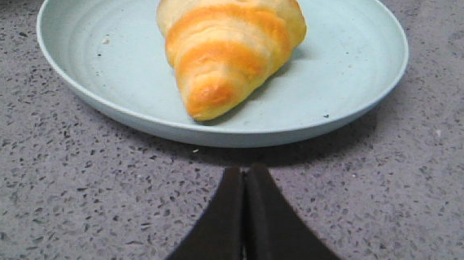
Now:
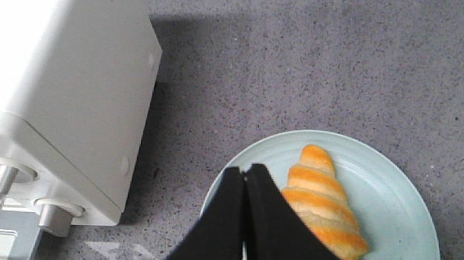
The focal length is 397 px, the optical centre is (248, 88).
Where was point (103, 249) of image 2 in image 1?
out of view
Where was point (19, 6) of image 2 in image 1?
out of view
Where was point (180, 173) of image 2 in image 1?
out of view
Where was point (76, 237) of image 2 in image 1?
out of view
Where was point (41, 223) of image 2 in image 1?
out of view
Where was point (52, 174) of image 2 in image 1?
out of view
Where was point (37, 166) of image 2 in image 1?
out of view
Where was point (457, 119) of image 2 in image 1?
out of view
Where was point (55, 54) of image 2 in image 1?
out of view
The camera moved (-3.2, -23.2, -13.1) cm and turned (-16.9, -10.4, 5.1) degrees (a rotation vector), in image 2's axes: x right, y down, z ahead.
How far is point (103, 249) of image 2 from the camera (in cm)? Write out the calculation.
Same point in image 1: out of view, so can't triangulate
Depth ≈ 37.1 cm
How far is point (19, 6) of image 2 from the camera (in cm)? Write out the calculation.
Same point in image 1: out of view, so can't triangulate
Depth ≈ 26.7 cm
